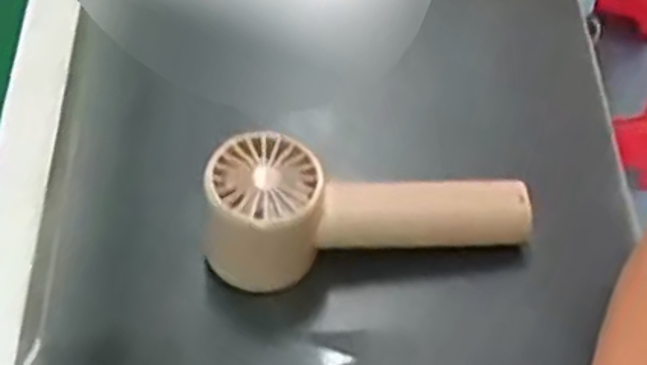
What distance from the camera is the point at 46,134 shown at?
502 mm

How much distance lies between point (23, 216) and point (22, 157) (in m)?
0.041

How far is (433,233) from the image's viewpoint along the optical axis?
44.2cm

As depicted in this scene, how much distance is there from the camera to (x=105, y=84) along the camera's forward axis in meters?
0.530

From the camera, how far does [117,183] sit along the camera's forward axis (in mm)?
498

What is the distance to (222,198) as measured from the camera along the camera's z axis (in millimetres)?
412

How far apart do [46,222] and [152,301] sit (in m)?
0.070

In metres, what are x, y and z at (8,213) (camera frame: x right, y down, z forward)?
(-0.163, 0.017, 0.476)

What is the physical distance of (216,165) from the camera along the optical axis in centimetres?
41.7

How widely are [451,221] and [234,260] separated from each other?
108 millimetres

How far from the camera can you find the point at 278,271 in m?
0.438

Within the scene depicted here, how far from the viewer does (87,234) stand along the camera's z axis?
46.9 centimetres

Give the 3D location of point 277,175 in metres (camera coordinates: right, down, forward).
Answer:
(-0.021, -0.003, 0.416)

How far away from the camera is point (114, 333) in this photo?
1.420ft

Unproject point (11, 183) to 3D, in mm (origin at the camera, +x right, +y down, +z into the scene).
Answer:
(-165, 1, 488)
